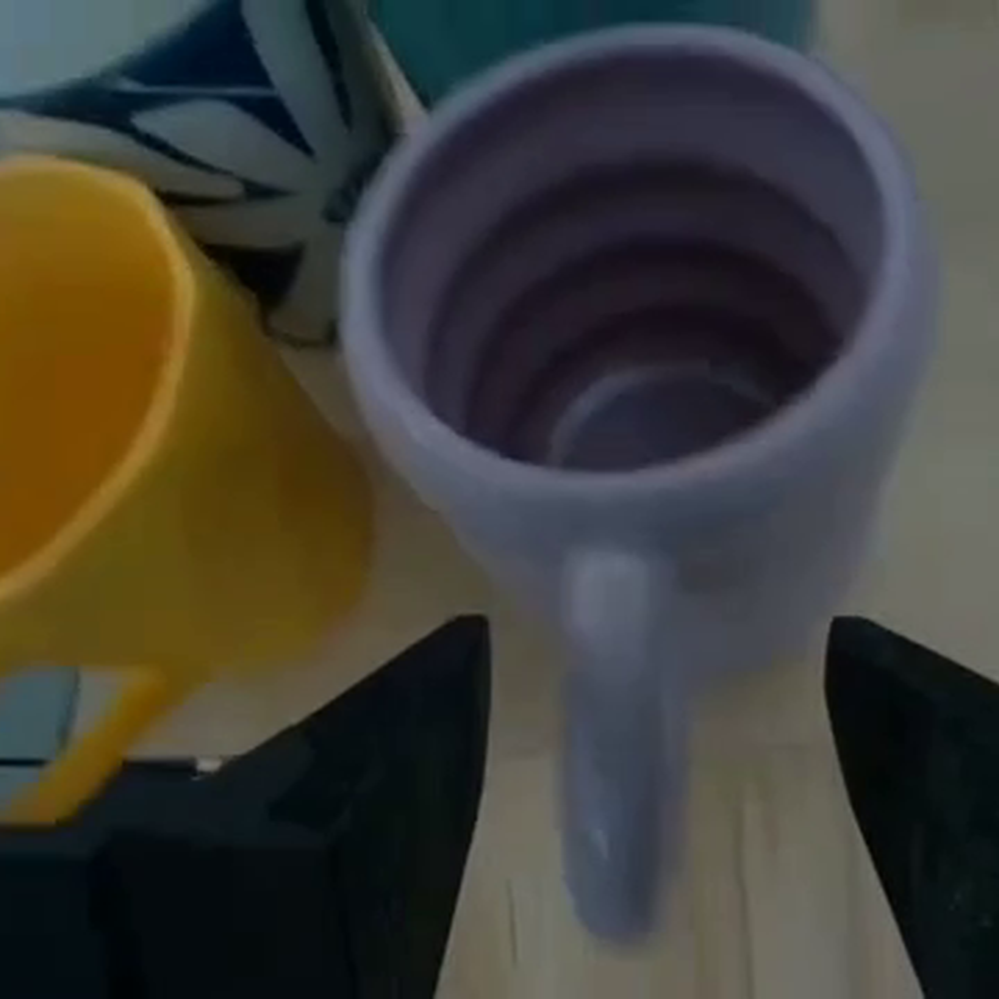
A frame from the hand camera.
(1) i need the depth for the white handle
I need it in m.
Solution: Approximately 0.106 m.
(2) Please estimate how far the blue mug at column 209, row 95 lies from the white handle at column 622, row 778. I need it in m.
Solution: It's about 0.136 m.
(3) I need the width of the white handle. I need it in m.
Solution: It measures about 0.015 m.
